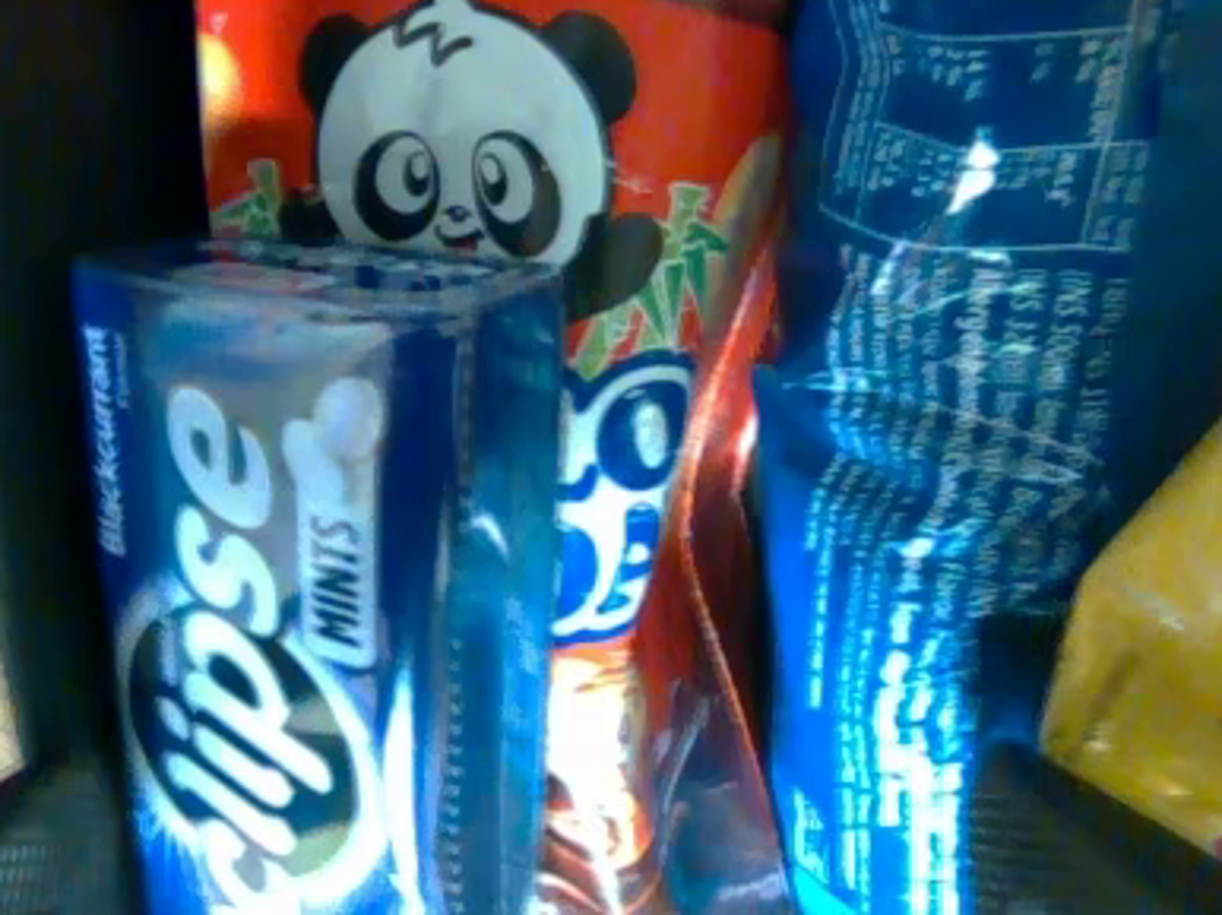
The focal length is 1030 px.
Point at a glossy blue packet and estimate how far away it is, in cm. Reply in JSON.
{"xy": [324, 378], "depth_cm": 6.7}
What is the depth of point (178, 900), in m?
0.09
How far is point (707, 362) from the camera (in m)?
0.09
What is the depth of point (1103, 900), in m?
0.07
